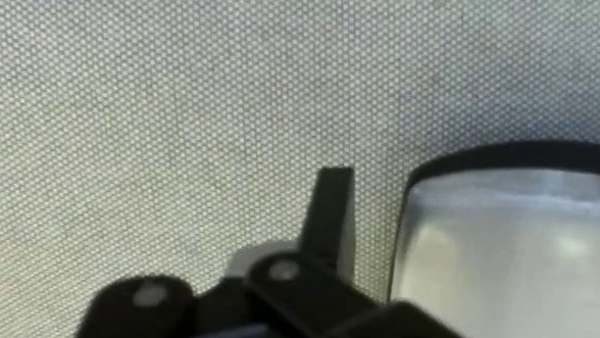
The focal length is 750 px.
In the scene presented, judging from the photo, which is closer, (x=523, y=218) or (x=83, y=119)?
(x=523, y=218)

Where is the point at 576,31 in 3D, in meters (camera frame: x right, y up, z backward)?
(0.063, 0.031, -0.163)

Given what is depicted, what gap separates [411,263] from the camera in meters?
0.17

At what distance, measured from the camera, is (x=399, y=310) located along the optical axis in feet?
0.32

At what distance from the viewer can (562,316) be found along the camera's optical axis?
16.4cm

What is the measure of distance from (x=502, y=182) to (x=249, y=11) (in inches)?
2.72

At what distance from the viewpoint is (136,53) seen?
0.592ft

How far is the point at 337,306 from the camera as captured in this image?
0.11 metres

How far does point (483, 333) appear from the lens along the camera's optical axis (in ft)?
0.56

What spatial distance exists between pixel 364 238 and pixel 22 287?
0.09m

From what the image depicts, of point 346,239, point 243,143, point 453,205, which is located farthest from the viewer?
point 243,143

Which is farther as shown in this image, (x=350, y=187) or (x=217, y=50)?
(x=217, y=50)

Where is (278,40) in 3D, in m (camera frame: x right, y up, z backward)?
(-0.005, 0.030, -0.174)

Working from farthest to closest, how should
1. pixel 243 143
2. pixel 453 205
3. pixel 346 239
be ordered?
1. pixel 243 143
2. pixel 453 205
3. pixel 346 239

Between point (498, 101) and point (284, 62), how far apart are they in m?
0.05

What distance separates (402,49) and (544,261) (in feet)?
0.19

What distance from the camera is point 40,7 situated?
0.18 meters

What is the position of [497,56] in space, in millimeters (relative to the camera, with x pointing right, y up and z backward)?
(45, 26, -167)

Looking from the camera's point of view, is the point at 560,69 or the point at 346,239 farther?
the point at 560,69

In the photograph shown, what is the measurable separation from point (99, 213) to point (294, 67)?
6.3cm

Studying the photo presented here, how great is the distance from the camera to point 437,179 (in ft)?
0.55

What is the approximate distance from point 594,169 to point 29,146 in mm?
133

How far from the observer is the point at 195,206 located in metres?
0.19
